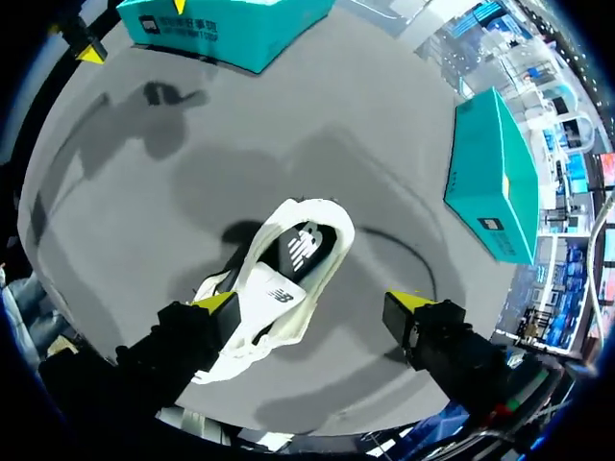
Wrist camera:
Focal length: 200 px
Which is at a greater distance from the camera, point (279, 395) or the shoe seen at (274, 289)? Point (279, 395)
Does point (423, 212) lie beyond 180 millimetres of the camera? Yes
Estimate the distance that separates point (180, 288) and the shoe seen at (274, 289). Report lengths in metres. 0.161 metres
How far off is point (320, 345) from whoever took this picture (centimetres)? 28.0 centimetres
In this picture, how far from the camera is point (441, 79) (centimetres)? 37.2 centimetres
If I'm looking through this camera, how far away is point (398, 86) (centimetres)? 32.6 centimetres
